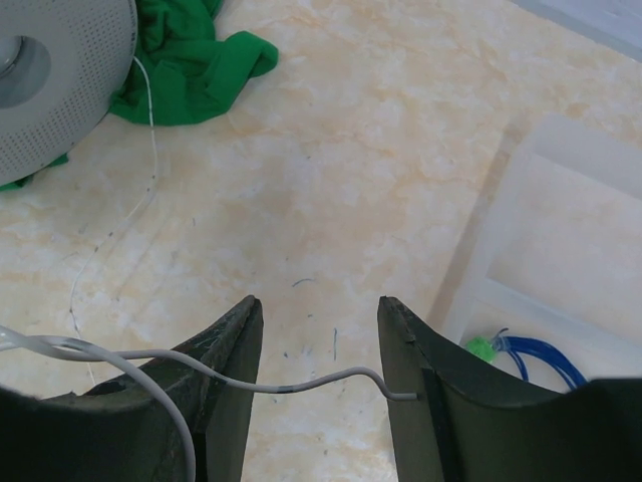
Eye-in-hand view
[request] How far off is the point at (430,161) from whoever took this picture in cm?
[reply] 37.8
[request] Does the point at (468,304) lie beyond 24 cm of the camera? (yes/no)
[reply] yes
[request] Depth estimate for the point at (325,90), please. (in cm)
[reply] 39.5
[request] Say the depth of the point at (100,106). (in cm)
[reply] 37.0
[request] depth of the point at (176,154)
(in cm)
[reply] 37.9
